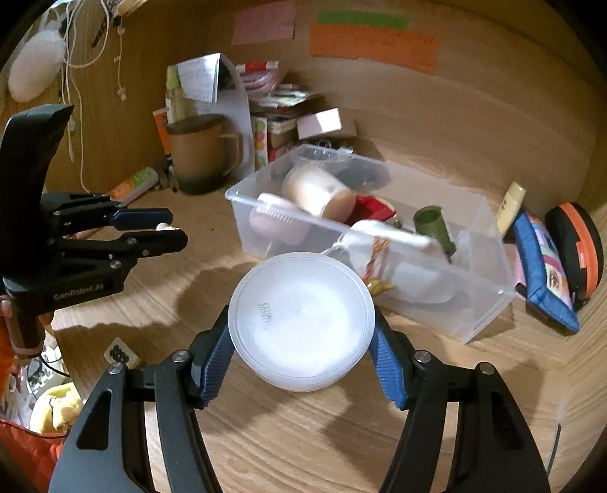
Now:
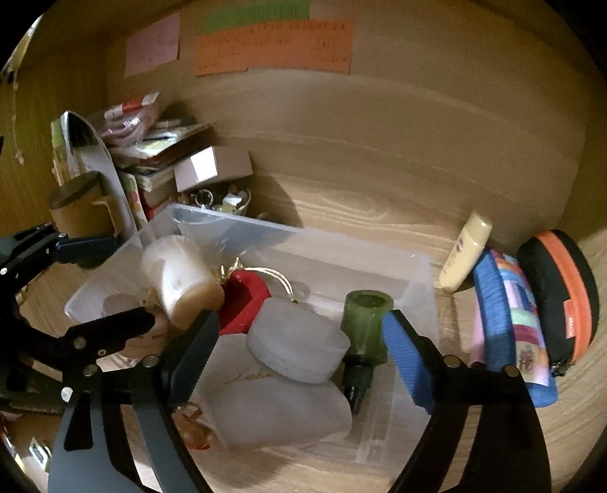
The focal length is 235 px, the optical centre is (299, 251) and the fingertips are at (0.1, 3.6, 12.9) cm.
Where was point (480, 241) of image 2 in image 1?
[518, 201]
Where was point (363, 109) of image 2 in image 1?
[441, 101]
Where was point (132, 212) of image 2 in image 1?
[255, 150]
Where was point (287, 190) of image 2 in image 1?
[381, 152]
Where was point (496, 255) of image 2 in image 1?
[529, 215]
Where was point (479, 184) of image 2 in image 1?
[518, 163]
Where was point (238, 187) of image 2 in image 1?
[347, 143]
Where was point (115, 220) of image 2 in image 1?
[239, 153]
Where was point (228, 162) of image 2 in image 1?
[345, 123]
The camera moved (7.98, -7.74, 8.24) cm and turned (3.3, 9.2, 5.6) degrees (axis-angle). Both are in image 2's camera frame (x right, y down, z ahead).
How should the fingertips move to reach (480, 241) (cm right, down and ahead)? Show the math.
Same point in image 1: (518, 201)
Lens distortion: too large to triangulate
Estimated depth: about 19.1 cm
Right of the camera: about 18.9 cm
Down from the camera: about -1.0 cm
Offset = (right, down, depth) - fingertips = (18.9, -1.0, 19.1) - (0.1, 3.6, 12.9) = (18.8, -4.6, 6.2) cm
Between the fingers? no
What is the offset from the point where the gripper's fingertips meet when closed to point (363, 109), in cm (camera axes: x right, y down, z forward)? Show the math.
Same point in image 1: (441, 101)
Lens distortion: too large to triangulate
Estimated depth: about 20.8 cm
Right of the camera: about 6.7 cm
Down from the camera: about -14.9 cm
Offset = (right, down, depth) - fingertips = (6.7, -14.9, 20.8) - (0.1, 3.6, 12.9) = (6.6, -18.5, 7.9) cm
Between the fingers? no
